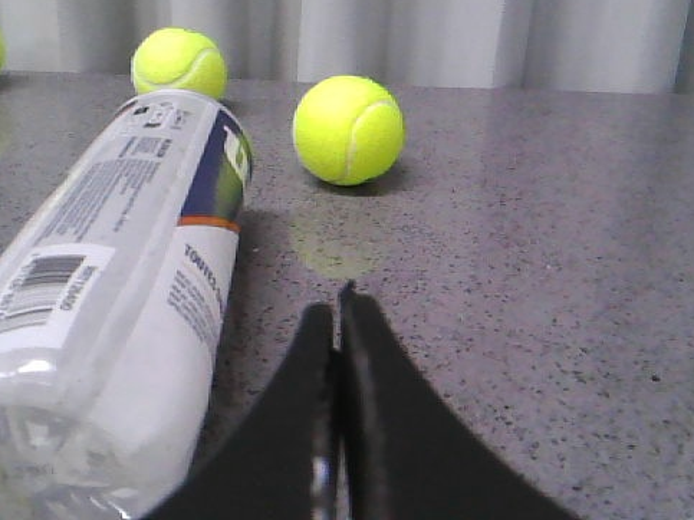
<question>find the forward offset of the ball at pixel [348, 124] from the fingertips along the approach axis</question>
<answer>~0.284 metres</answer>
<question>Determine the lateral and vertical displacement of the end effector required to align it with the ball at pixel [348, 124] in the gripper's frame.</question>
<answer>0.006 metres right, 0.051 metres down</answer>
